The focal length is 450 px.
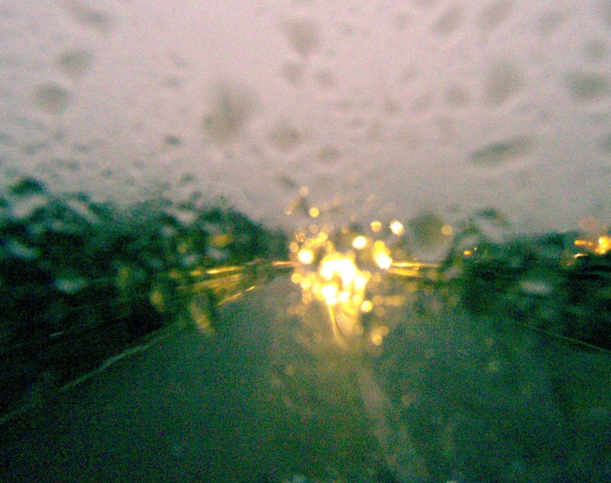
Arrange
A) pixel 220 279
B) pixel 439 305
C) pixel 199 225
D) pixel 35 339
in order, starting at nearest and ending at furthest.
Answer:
1. pixel 35 339
2. pixel 439 305
3. pixel 220 279
4. pixel 199 225

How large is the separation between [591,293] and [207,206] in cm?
3603

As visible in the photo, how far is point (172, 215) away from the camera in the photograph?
95.5 ft

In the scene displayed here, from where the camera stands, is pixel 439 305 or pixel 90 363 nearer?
pixel 90 363

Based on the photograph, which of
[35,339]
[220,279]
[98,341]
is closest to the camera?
[35,339]

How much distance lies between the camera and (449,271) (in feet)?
63.6

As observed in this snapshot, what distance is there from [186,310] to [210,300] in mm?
3550

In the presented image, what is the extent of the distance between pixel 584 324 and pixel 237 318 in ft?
27.7

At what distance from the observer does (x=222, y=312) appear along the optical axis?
46.5 feet

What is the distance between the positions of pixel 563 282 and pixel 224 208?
108 feet

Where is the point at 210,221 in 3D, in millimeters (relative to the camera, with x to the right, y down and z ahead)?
(-8574, -1800, 40167)

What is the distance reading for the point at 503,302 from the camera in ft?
45.4

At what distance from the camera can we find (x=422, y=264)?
23329mm

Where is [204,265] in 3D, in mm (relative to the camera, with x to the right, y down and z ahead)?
(-6996, 1655, 30615)

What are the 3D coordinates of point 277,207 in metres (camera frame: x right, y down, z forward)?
(-0.20, -0.23, 3.10)

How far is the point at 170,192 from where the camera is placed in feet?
106

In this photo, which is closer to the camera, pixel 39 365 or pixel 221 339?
pixel 39 365

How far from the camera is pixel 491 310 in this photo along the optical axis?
12.1 meters

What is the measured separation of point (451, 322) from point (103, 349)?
7.67m

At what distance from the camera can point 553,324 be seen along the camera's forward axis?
31.4 feet

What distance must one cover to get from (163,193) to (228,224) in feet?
23.9

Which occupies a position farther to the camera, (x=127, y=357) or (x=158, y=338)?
(x=158, y=338)

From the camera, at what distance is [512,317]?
34.8 ft
